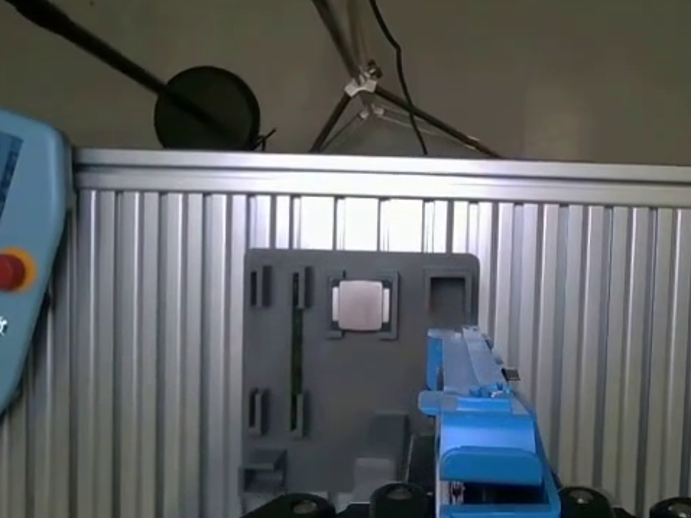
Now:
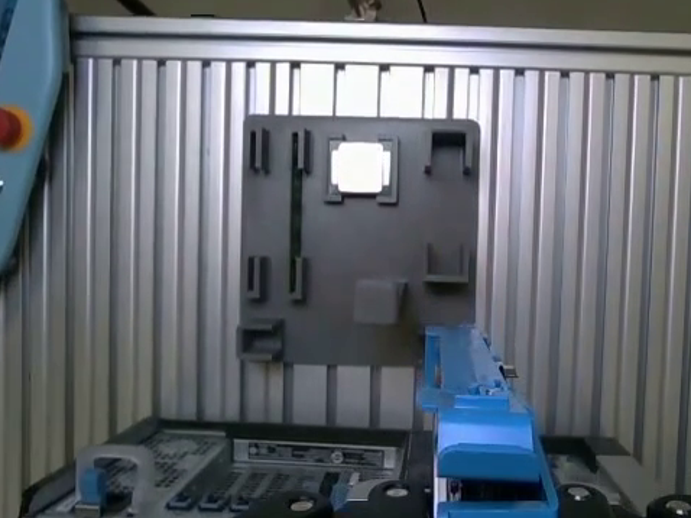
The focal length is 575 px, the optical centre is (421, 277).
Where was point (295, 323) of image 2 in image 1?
[297, 456]
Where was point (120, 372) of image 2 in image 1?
[124, 501]
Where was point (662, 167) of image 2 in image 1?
[660, 298]
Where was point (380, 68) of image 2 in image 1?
[380, 200]
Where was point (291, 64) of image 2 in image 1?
[291, 196]
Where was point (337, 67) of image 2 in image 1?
[337, 199]
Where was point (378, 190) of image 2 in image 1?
[378, 327]
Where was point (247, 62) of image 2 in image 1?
[248, 195]
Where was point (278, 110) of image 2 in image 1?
[278, 244]
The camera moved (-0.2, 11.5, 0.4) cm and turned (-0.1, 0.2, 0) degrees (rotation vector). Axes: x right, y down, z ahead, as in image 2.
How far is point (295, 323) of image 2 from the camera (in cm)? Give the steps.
Same point in image 1: (297, 456)
Lens distortion: small
With the camera's turn undone = (297, 456) rotated by (0.1, -0.2, 0) degrees = (295, 455)
Disparity in y = 455 − 323 = 132 px
Pixels from centre = 455 − 277 = 178 px
Depth = (focal length × move down − pixels from centre × move ahead) ÷ disparity = (575 × 11.5 − 178 × 0.4) ÷ 132 = (6612.5 − 71.2) ÷ 132 = 6541.3 ÷ 132 = 49.6 cm
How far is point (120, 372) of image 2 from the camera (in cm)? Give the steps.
Same point in image 1: (124, 501)
Lens distortion: small
With the camera's turn undone = (124, 501) rotated by (0.1, -0.2, 0) degrees = (122, 500)
Disparity in y = 500 − 372 = 128 px
Pixels from centre = 500 − 277 = 223 px
Depth = (focal length × move down − pixels from centre × move ahead) ÷ disparity = (575 × 11.5 − 223 × 0.4) ÷ 128 = (6612.5 − 89.2) ÷ 128 = 6523.3 ÷ 128 = 51.0 cm
